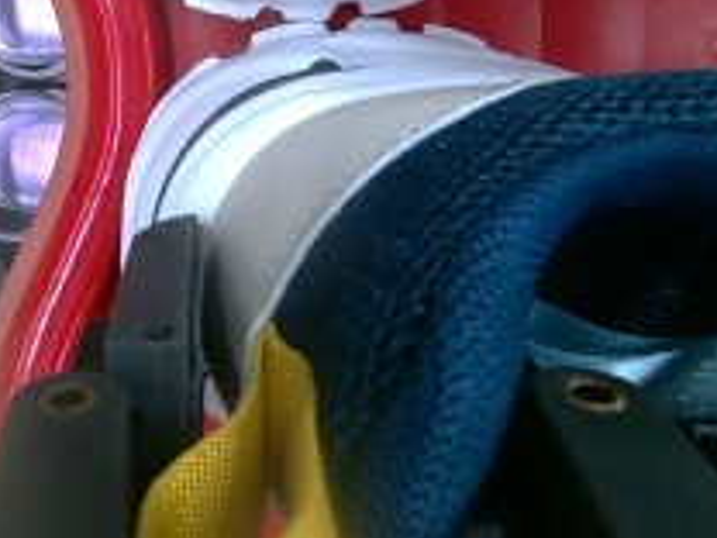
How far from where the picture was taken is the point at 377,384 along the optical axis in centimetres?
7.6

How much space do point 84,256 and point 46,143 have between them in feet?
0.614

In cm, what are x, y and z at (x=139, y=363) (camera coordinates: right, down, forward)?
(-2.3, 1.0, 7.7)

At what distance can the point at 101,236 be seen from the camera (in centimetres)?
14.1

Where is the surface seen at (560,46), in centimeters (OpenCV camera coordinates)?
(3.7, -4.2, 15.0)

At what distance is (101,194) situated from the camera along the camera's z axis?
0.457 ft

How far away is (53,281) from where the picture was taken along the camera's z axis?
14.0 cm

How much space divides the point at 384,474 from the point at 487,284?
2.1cm

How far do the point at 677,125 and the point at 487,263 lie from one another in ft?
0.092

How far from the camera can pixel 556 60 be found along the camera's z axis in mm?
151

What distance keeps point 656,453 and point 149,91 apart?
0.107 metres

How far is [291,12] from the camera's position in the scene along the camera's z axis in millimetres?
130

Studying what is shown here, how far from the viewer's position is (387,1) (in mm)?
135

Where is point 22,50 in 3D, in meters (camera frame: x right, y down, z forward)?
(-0.137, -0.090, 0.285)

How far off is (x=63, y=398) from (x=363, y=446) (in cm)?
2.9

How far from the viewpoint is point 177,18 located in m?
0.140

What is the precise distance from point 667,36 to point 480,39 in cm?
3.3

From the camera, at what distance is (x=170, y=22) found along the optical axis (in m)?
0.141
